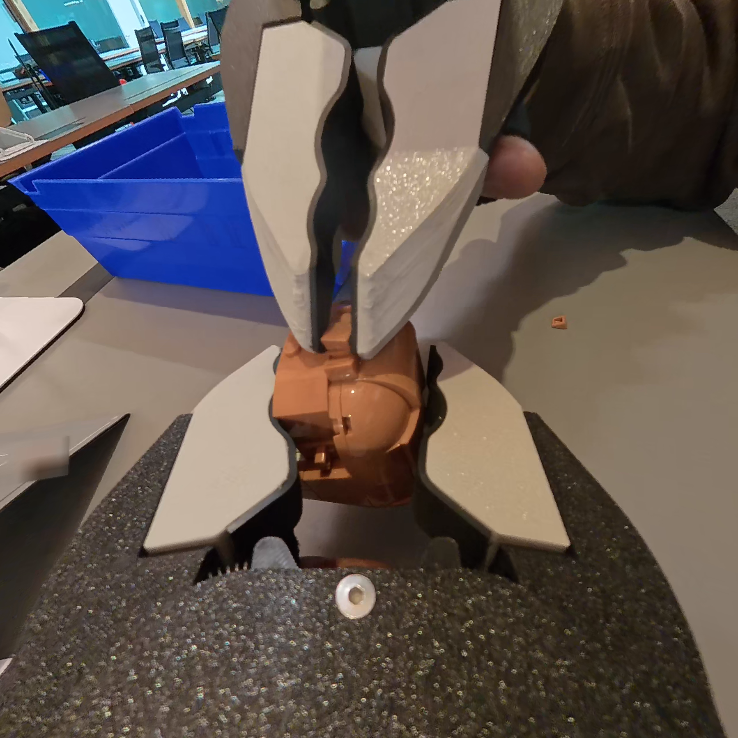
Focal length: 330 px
What's farther from the viewpoint: pixel <686, 508> or pixel <670, 220>?
1: pixel <686, 508>
2: pixel <670, 220>
=> 2
Could you estimate how far pixel <237, 433> is from the camera?
1: 3 centimeters
2: 6 centimeters
3: 8 centimeters
4: 4 centimeters
=> 3
Measure the straight-line distance from pixel <237, 433> to pixel <423, 83>.
1: 20 centimeters
2: 10 centimeters
3: 14 centimeters
=> 2
Does pixel <423, 83> fall at a range of less than 6 centimeters from the camera?
1: Yes
2: No
=> 2
Estimate the real-world distance between pixel <502, 118> and pixel <699, 60>.
1: 41 centimeters
2: 13 centimeters
3: 23 centimeters
4: 8 centimeters
=> 3
Pick the nearer of pixel <699, 60> and pixel <338, 12>.
1: pixel <699, 60>
2: pixel <338, 12>
=> 2
